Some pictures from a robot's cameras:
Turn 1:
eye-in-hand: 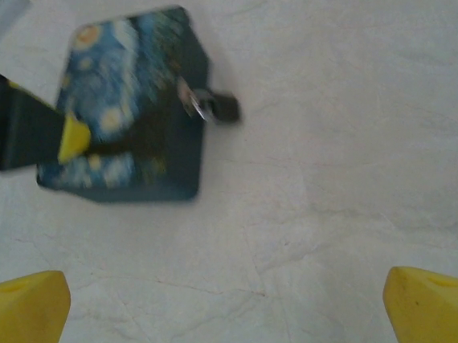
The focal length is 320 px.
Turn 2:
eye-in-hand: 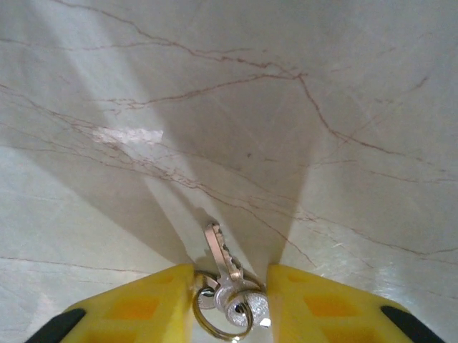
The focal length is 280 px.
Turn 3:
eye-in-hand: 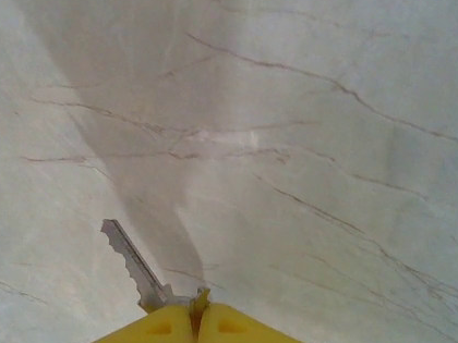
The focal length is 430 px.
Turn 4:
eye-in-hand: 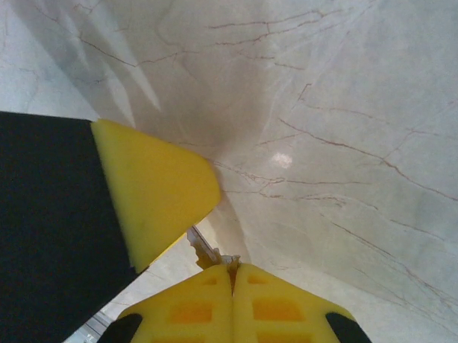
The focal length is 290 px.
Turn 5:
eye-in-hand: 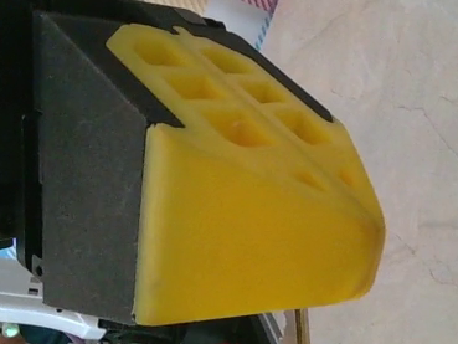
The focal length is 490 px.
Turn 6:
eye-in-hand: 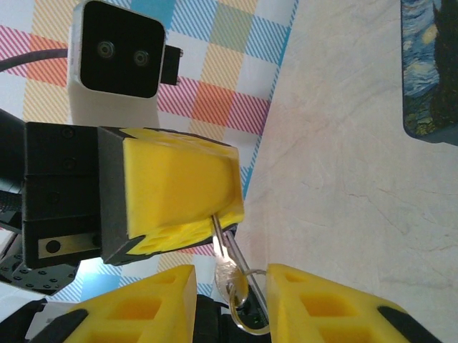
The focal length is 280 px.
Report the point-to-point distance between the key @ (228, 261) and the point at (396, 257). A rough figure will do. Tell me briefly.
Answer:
Somewhere around 226 millimetres.
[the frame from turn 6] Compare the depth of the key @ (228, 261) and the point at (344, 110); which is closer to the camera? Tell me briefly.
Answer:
The key @ (228, 261) sits closer.
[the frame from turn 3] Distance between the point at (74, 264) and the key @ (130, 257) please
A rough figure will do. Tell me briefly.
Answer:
About 31 millimetres.
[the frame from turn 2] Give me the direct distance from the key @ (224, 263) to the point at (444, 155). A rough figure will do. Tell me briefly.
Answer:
I get 65 millimetres.
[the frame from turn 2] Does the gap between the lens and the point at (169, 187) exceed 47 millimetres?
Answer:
yep
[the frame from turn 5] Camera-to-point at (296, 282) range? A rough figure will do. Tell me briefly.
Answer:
Close to 78 millimetres.
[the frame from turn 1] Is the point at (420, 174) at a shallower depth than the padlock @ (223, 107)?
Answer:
yep
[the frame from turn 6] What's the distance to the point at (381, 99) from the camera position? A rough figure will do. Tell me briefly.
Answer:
About 308 millimetres from the camera.
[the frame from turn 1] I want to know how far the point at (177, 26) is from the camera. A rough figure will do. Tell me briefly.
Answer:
Its depth is about 279 millimetres.
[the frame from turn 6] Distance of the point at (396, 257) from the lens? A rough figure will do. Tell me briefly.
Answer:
I'd estimate 253 millimetres.
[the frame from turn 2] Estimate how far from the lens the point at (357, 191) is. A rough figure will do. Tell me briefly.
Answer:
71 millimetres.
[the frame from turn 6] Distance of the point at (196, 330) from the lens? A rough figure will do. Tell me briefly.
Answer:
405 millimetres, roughly.
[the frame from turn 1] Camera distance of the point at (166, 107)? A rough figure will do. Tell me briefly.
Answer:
It's roughly 257 millimetres from the lens.
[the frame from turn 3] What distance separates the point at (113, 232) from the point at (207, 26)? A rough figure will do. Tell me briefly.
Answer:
About 62 millimetres, straight-line.
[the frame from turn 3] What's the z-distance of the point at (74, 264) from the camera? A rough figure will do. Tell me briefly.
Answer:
131 millimetres, roughly.
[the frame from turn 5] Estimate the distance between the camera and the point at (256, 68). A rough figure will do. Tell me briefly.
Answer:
Roughly 110 millimetres.
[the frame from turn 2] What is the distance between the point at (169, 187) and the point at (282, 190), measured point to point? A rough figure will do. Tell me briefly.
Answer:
Around 30 millimetres, point to point.
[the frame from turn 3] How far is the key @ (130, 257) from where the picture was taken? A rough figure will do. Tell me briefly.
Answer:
Around 111 millimetres.
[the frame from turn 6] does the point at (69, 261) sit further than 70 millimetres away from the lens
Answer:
yep
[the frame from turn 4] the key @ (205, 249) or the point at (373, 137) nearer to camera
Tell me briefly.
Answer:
It's the point at (373, 137).
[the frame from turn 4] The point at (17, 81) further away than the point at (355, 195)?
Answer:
yep
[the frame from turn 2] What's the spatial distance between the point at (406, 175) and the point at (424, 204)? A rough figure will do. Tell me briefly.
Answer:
Around 11 millimetres.
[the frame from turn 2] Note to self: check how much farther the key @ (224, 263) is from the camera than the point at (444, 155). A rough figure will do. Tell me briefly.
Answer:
Estimated 25 millimetres.
